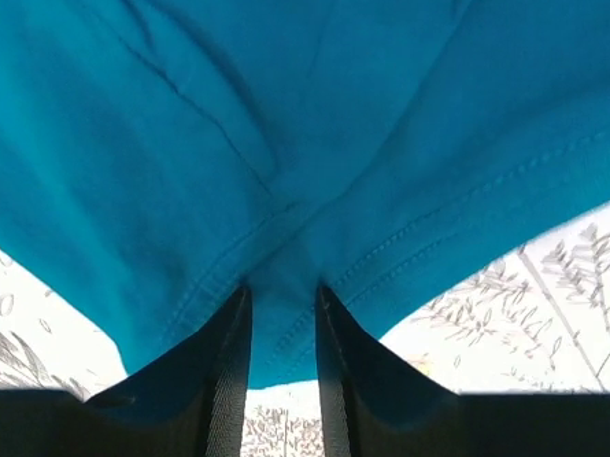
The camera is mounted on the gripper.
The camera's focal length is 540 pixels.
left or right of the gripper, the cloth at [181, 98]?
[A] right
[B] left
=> B
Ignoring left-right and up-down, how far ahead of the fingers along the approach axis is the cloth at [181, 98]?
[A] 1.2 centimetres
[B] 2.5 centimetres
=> A
